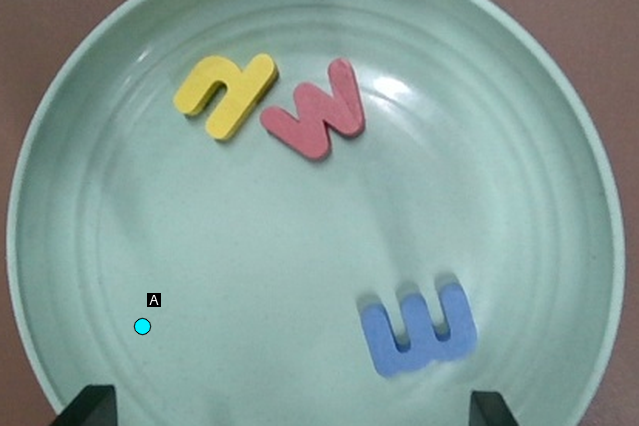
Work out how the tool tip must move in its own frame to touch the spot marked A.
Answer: 0.060 m to the left, 0.008 m up and 0.057 m forward in the hand's frame.
